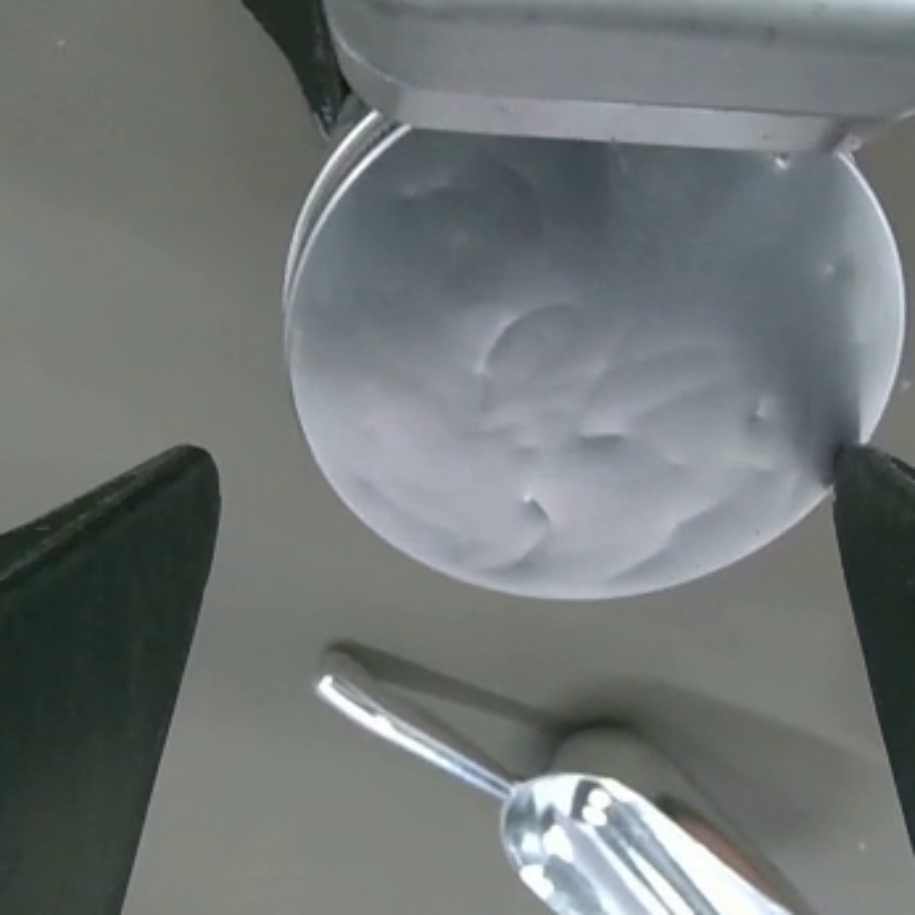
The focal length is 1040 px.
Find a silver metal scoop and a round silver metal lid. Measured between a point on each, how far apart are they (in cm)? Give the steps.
Silver metal scoop: pixel (591, 847), depth ≈ 30.1 cm
Round silver metal lid: pixel (586, 365), depth ≈ 13.4 cm
Offset in the image plane ≈ 14.6 cm
Depth offset = 30.1 − 13.4 = 16.7 cm
Straight-line distance = √(offset in the image plane² + depth offset²) = √(14.6² + 16.7²) = 22.2 cm
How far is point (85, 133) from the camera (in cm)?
21.9
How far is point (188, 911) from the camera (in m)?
0.350
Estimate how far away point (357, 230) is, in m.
0.126
